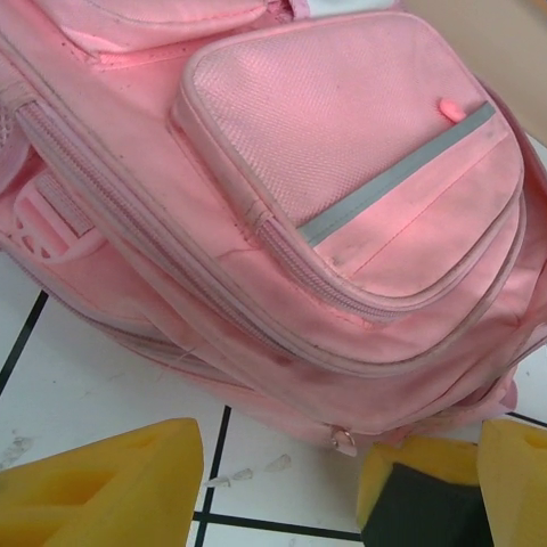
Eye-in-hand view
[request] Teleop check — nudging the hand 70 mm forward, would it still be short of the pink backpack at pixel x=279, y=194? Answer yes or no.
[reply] yes
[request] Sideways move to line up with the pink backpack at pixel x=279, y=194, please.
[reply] Looks like 2.3 cm to the left.
